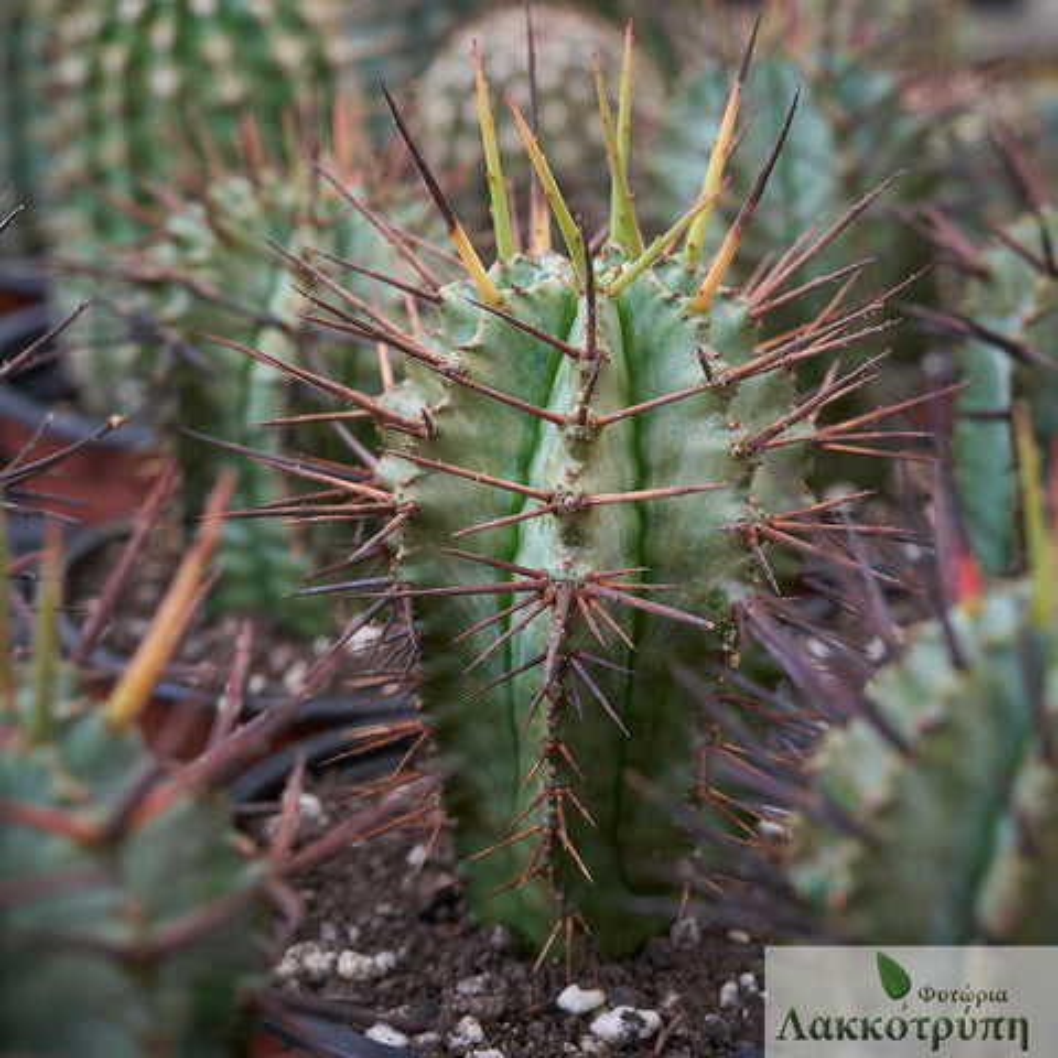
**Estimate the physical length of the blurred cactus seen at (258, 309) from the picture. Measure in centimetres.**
Looks like 6.8 centimetres.

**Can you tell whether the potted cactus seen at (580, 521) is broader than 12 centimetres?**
no

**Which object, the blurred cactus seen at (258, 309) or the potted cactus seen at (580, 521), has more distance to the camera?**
That would be the blurred cactus.

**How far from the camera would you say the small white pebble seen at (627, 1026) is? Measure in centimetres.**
Somewhere near 20.5 centimetres.

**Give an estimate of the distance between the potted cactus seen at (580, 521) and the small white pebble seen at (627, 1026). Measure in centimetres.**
The distance is about 5.3 centimetres.

